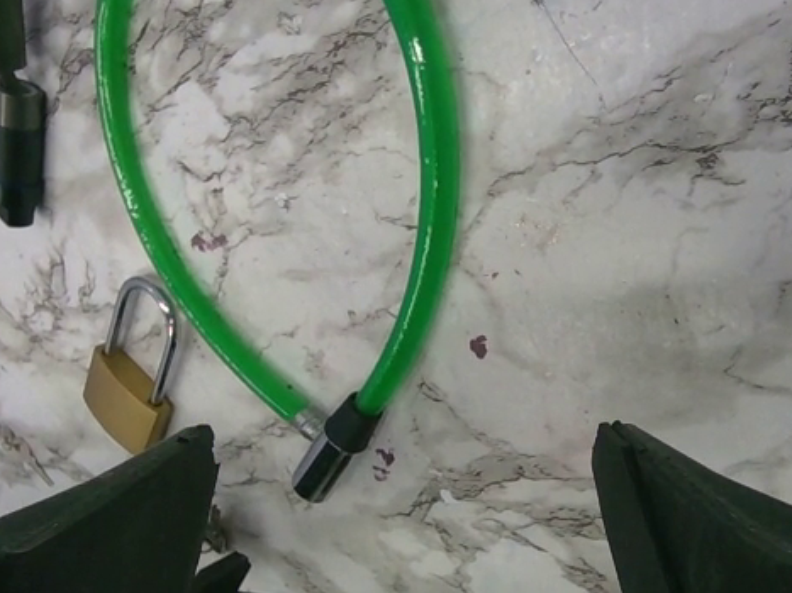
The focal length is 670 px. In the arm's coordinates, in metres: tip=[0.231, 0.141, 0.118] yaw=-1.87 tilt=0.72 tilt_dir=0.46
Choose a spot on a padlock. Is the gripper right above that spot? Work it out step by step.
Padlock: at (129, 404)
Where the gripper would land: (574, 313)
Gap right in the image ~ -0.248 m
Gap up in the image ~ -0.085 m
Image right, in the arm's axes = (cos(yaw), sin(yaw)) = (cos(-1.87), sin(-1.87)) = (-0.295, -0.956)
Image up, in the arm's axes = (-sin(yaw), cos(yaw)) = (0.956, -0.295)
Move = gap right * image right + gap up * image up = -0.248 * (-0.295, -0.956) + (-0.085) * (0.956, -0.295) = (-0.008, 0.262) m
Target = tip + move = (0.231, 0.141) + (-0.008, 0.262) = (0.223, 0.403) m
Distance to move = sqrt((-0.008)**2 + 0.262**2) = 0.262 m
Lined up (within 0.02 m)? 0.262 >= 0.02, so no
